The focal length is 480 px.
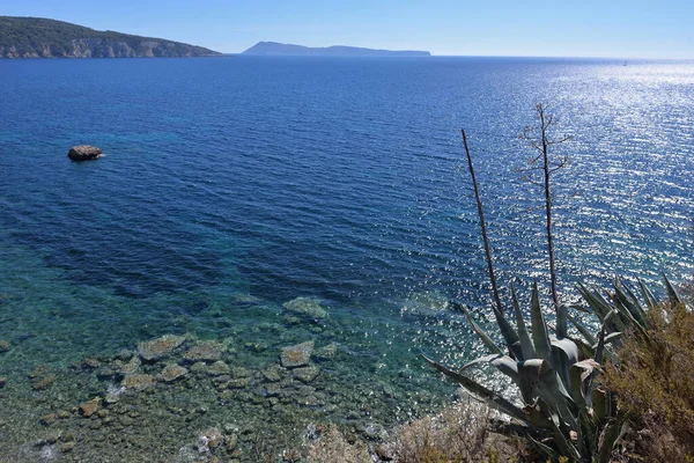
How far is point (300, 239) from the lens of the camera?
3575 cm

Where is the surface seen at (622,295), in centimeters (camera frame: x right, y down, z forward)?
(835, 194, 1466)

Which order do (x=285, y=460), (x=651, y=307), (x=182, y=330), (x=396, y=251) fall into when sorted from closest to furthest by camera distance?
1. (x=651, y=307)
2. (x=285, y=460)
3. (x=182, y=330)
4. (x=396, y=251)

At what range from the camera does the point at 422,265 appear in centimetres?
3116

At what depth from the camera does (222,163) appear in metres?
56.3

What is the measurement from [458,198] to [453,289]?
52.1 ft

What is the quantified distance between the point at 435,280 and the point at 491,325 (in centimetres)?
542

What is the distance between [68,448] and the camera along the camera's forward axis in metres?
17.1

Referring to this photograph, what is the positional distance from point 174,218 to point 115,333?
16.8 m

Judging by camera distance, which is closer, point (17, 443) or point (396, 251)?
point (17, 443)

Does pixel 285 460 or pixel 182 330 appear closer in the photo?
pixel 285 460

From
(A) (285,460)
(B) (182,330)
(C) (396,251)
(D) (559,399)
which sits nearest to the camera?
(D) (559,399)

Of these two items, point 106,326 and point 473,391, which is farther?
point 106,326

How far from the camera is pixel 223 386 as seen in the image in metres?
20.7

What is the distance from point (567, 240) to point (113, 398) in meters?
29.1

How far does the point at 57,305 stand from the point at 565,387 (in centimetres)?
2625

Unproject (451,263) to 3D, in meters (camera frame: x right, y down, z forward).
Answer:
(6.76, 2.05, 31.28)

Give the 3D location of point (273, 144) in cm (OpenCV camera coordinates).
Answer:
(-990, -1177, 6531)

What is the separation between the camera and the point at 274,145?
212 feet

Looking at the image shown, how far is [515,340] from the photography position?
40.4 feet

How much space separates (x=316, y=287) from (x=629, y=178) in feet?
114

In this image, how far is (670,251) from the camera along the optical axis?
31.2 meters

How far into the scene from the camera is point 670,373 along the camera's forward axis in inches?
398
